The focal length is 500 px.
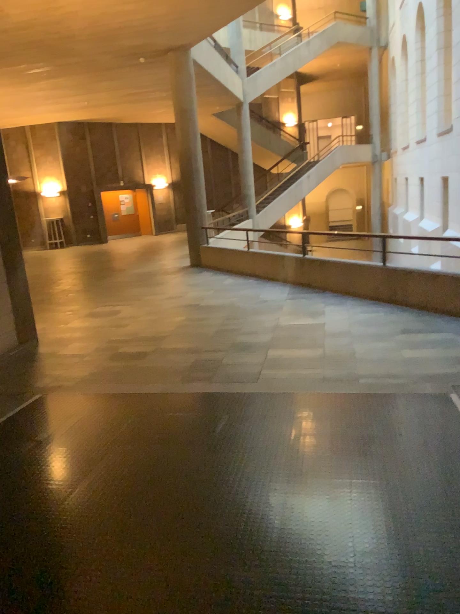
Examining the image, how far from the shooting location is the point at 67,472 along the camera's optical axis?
313 centimetres

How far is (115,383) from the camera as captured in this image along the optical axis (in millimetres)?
4805

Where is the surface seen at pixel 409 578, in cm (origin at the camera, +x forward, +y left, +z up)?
(205, -74, -113)

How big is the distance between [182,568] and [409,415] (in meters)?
2.13

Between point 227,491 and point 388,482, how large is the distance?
89 centimetres

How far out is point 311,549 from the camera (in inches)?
89.1

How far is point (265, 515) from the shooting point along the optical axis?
254 centimetres

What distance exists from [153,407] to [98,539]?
171cm

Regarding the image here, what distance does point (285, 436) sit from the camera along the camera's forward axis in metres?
3.44

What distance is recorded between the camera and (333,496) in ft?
8.77

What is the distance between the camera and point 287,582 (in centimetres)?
207

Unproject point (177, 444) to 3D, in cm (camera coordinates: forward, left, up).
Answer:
(343, 35, -98)

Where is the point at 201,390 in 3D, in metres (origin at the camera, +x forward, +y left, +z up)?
(4.52, 0.25, -0.81)

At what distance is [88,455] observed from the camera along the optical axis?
3.34 m

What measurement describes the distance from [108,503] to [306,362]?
2666mm

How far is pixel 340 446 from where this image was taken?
10.6 ft
